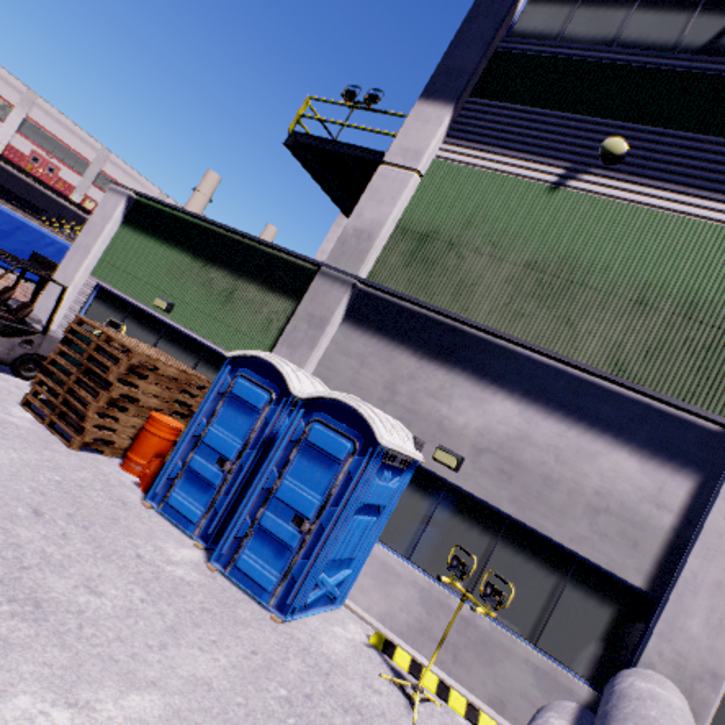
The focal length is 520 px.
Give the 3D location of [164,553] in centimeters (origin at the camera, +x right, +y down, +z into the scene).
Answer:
(-255, 254, 713)

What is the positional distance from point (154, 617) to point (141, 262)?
10495 mm

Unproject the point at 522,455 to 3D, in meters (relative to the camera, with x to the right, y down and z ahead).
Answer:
(2.55, 1.48, 7.91)

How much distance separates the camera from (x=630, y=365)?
758 centimetres

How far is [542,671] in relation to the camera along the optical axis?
677 centimetres

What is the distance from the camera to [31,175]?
5703 cm

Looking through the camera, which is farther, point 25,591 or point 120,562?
point 120,562

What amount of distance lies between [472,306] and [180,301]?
7154mm

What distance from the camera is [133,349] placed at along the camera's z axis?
960 cm

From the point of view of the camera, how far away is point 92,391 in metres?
10.2

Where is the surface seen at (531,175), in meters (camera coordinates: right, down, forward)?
(3.16, -3.43, 9.58)

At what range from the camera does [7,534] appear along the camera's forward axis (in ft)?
19.3

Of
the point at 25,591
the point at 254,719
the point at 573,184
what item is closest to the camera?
the point at 254,719

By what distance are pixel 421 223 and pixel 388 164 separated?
1.61 m

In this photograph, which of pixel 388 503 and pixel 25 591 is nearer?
pixel 25 591

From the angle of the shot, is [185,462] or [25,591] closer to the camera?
[25,591]

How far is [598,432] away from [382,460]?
10.9 feet

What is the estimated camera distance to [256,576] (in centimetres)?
701

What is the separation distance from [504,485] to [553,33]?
9142mm

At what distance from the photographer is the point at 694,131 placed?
8.37 meters

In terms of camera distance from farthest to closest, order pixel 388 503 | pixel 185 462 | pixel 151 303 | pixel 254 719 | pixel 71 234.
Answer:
pixel 71 234 → pixel 151 303 → pixel 185 462 → pixel 388 503 → pixel 254 719

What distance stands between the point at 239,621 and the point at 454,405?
456 centimetres

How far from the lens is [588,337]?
26.4 ft
